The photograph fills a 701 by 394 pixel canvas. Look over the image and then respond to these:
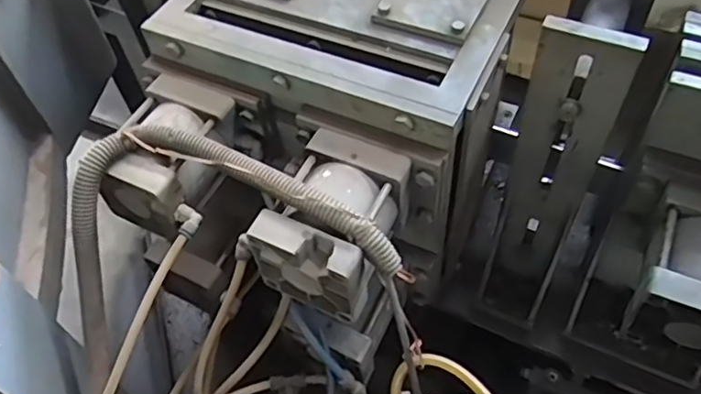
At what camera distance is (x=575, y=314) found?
1019 millimetres

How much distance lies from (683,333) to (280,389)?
543mm

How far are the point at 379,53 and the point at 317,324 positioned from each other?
1.255 ft

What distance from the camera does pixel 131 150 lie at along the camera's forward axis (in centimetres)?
74.5

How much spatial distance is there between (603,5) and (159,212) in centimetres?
64.7

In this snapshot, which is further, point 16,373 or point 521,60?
point 521,60

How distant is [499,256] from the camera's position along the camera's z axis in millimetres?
1094

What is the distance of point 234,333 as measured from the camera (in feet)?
4.89

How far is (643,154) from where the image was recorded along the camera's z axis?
0.79 metres

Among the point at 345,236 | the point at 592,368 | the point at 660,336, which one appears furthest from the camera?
the point at 592,368

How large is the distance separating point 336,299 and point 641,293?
361 millimetres

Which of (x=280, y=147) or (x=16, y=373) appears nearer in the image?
(x=16, y=373)

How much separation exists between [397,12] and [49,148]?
676mm

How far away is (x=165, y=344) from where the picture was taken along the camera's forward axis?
5.480 ft

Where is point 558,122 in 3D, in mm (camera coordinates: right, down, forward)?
(276, -101, 789)

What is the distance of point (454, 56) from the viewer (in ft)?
2.49

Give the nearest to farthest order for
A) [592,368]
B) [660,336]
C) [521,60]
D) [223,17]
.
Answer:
[660,336] → [223,17] → [592,368] → [521,60]

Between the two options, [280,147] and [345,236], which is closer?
[345,236]

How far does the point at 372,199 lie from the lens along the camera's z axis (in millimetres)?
726

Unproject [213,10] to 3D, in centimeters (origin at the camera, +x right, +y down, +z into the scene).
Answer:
(-20.1, -27.3, 84.2)

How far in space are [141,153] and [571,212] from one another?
62.6 cm

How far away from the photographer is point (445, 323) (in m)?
1.13

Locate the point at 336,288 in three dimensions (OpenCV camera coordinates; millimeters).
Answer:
(-16, 103, 702)
